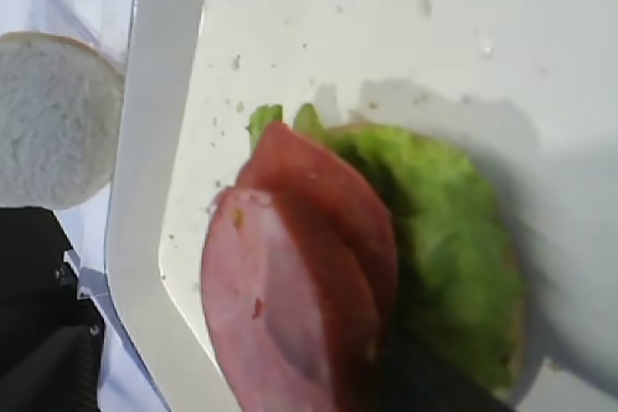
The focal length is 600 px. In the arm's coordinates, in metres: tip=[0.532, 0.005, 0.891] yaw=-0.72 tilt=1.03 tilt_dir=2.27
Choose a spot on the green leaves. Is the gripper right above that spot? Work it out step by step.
Green leaves: pixel (446, 252)
Spot straight below the gripper: (300, 357)
Error right in the image ≈ 0.014 m
Error up in the image ≈ 0.022 m
Image right, in the arm's axes = (cos(yaw), sin(yaw)) = (cos(-0.72), sin(-0.72)) = (0.752, -0.659)
Image up, in the arm's axes = (-sin(yaw), cos(yaw)) = (0.659, 0.752)
Move = error right × image right + error up × image up = 0.014 × (0.752, -0.659) + 0.022 × (0.659, 0.752) = (0.025, 0.007) m
New position = tip + move = (0.532, 0.005) + (0.025, 0.007) = (0.557, 0.012) m
Distance to move = √(0.025² + 0.007²) = 0.026 m
Lined up (within 0.02 m)? 0.026 ≥ 0.02, so no
